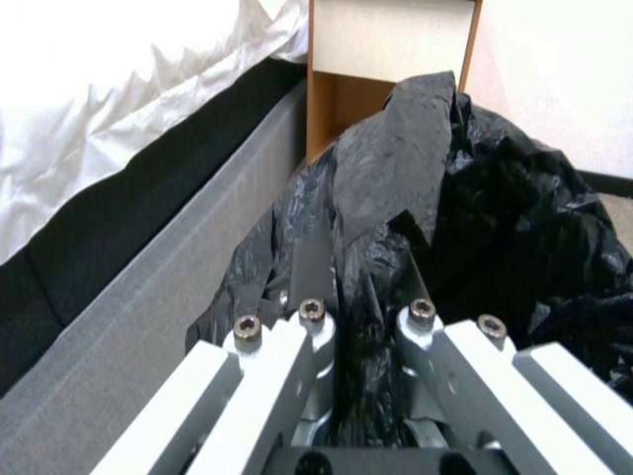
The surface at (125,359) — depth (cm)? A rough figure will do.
44 cm
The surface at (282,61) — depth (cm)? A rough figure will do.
86 cm
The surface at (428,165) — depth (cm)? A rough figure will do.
13 cm
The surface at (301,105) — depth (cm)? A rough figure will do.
96 cm
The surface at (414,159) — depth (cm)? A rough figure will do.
13 cm
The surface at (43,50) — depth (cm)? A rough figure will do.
28 cm
